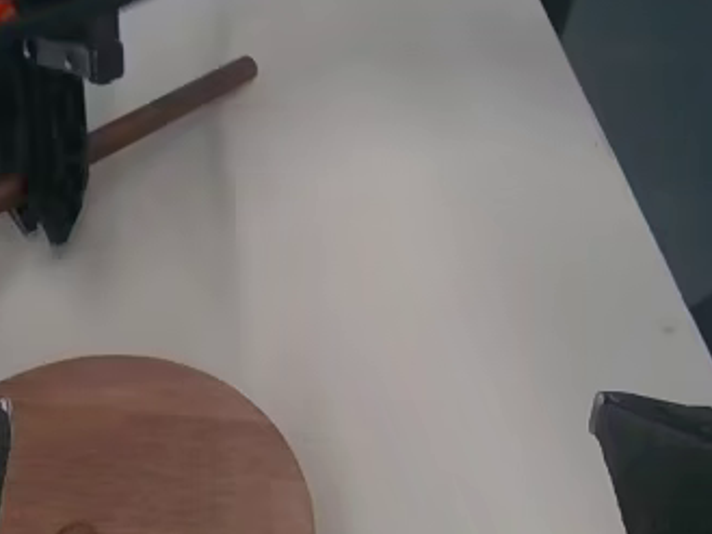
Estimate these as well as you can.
farther from camera: the spot at pixel (x=14, y=24) than the spot at pixel (x=351, y=109)?
[A] Yes [B] No
Answer:
B
The spot at pixel (x=317, y=158) is how far from the camera?
[A] 76.5cm [B] 37.1cm
Answer:
B
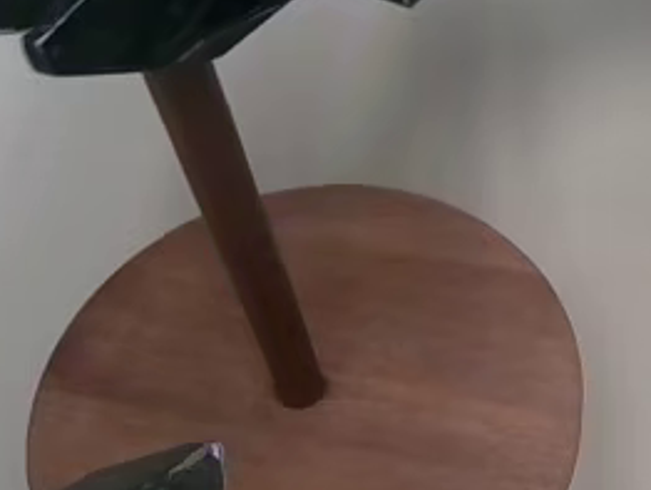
farther from camera: the spot at pixel (x=354, y=115) than the spot at pixel (x=528, y=264)?
[A] Yes [B] No
Answer:
A
The spot at pixel (x=237, y=351) is how far from the camera?
[A] 37.5cm [B] 26.1cm
Answer:
B
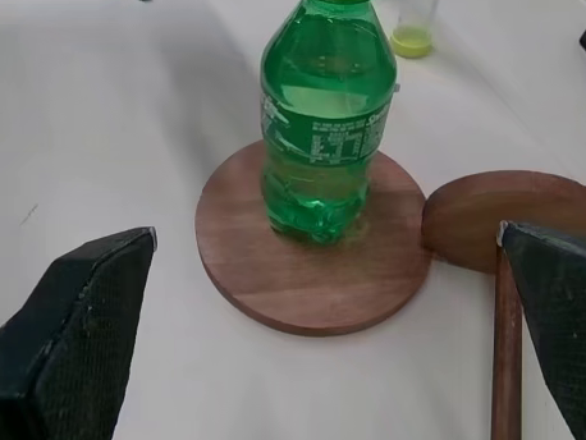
farther from camera: the spot at pixel (x=570, y=59) than the spot at pixel (x=328, y=289)?
[A] Yes [B] No
Answer:
A
The spot at pixel (x=442, y=53) is how far from the camera?
[A] 77.7cm [B] 42.7cm [C] 23.4cm [D] 12.9cm
Answer:
B
